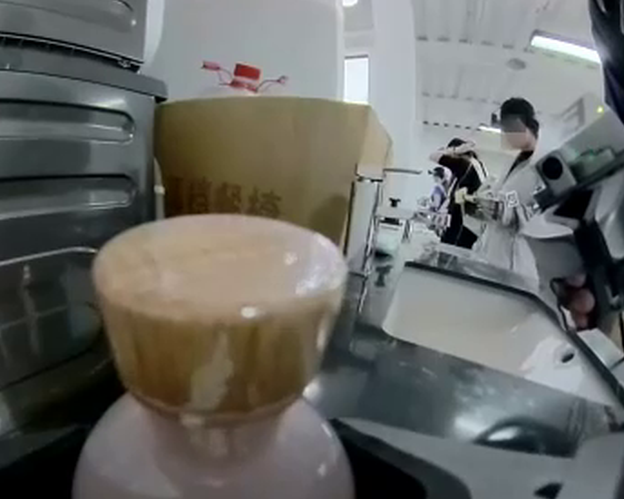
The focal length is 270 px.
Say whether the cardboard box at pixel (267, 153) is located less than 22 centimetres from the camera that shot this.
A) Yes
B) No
B
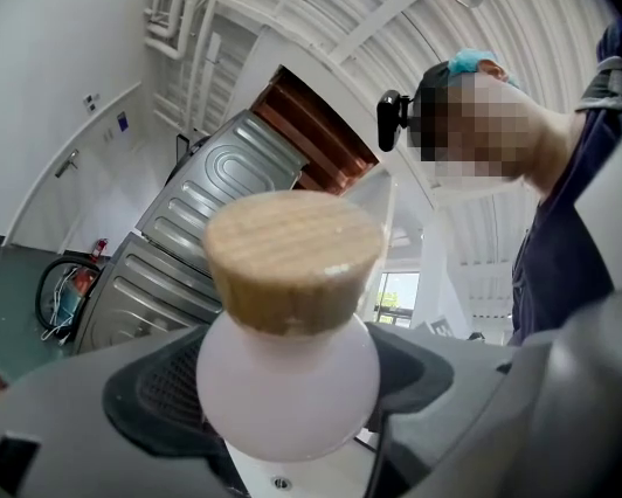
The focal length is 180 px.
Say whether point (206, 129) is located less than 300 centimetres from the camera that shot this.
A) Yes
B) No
A
